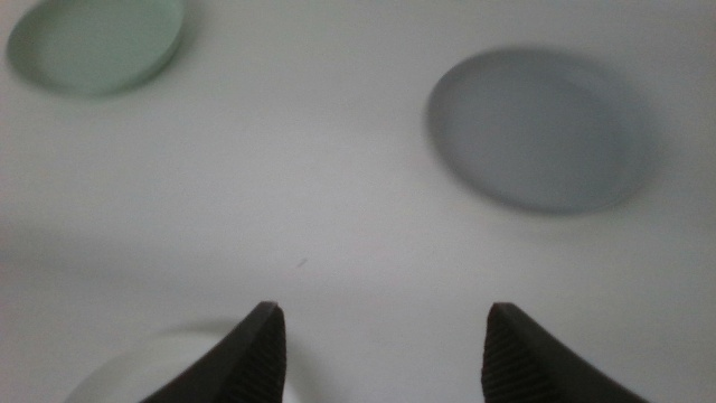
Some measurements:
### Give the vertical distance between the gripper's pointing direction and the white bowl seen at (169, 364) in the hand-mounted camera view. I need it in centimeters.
down by 17 cm

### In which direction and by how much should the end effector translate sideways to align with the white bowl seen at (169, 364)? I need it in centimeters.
left by 14 cm

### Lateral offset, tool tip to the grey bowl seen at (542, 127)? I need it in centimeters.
right by 15 cm

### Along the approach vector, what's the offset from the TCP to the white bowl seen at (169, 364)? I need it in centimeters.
20 cm

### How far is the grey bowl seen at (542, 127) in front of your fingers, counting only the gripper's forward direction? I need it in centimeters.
34 cm

